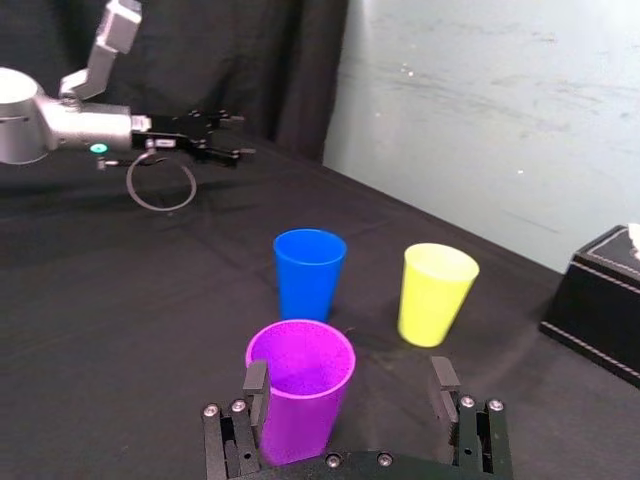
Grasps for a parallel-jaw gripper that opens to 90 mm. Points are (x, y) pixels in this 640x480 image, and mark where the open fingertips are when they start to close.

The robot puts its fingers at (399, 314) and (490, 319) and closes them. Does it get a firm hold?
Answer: No

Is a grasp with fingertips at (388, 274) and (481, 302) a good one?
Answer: Yes

